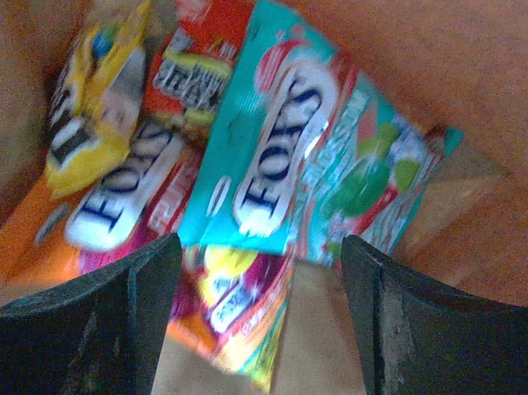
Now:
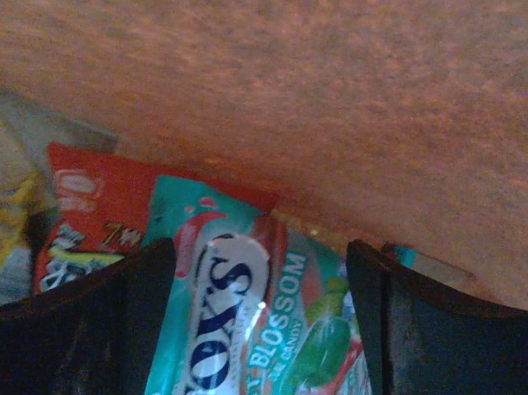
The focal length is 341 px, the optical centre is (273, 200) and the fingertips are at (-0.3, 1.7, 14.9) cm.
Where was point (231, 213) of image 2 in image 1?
[315, 44]
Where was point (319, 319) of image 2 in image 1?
[366, 156]
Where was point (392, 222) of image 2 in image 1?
[447, 98]
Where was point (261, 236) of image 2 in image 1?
[336, 69]
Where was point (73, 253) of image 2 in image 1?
[183, 56]
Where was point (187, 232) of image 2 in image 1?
[276, 54]
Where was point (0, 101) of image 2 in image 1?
out of view
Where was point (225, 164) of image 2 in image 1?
[314, 3]
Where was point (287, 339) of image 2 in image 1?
[338, 162]
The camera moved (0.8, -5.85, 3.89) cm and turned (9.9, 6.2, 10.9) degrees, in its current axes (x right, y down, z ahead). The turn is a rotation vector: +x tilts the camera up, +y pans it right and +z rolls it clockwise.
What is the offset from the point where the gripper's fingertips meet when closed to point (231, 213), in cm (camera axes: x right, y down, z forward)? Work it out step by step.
Same point in image 1: (315, 44)
Lens distortion: small
Corrected for the turn = (315, 44) rotated by (-9.9, -6.2, -10.9) degrees = (254, 109)
Parallax in y = 109 - 213 = -104 px
Pixels from centre = 109 - 200 = -91 px
Depth = (focal length * move down - pixels from centre * move ahead) / parallax = (341 * (-5.85) - (-91) * 3.89) / (-104) = (-1994.85 - (-353.99)) / (-104) = -1640.86 / (-104) = 15.8 cm
Right of the camera = (x - centre x) * depth / focal length = (231 - 273) * 15.8 / 341 = -1.9 cm
Down from the camera = (y - centre y) * depth / focal length = (213 - 200) * 15.8 / 341 = 0.6 cm
From the fingertips = (right, down, depth) - fingertips = (-1.9, 0.6, 15.8) - (-0.3, 1.7, 14.9) = (-1.6, -1.1, 0.9) cm
Between the fingers? maybe
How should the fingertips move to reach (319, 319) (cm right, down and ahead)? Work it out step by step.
Same point in image 1: (366, 156)
Lens distortion: small
Corrected for the turn = (366, 156) rotated by (-9.9, -6.2, -10.9) degrees = (323, 202)
Parallax in y = 202 - 319 = -117 px
Pixels from centre = 202 - 200 = 2 px
Depth = (focal length * move down - pixels from centre * move ahead) / parallax = (341 * (-5.85) - 2 * 3.89) / (-117) = (-1994.85 - 7.78) / (-117) = -2002.63 / (-117) = 17.1 cm
Right of the camera = (x - centre x) * depth / focal length = (319 - 273) * 17.1 / 341 = 2.3 cm
Down from the camera = (y - centre y) * depth / focal length = (319 - 200) * 17.1 / 341 = 6.0 cm
From the fingertips = (right, down, depth) - fingertips = (2.3, 6.0, 17.1) - (-0.3, 1.7, 14.9) = (2.6, 4.3, 2.2) cm
Between the fingers? no
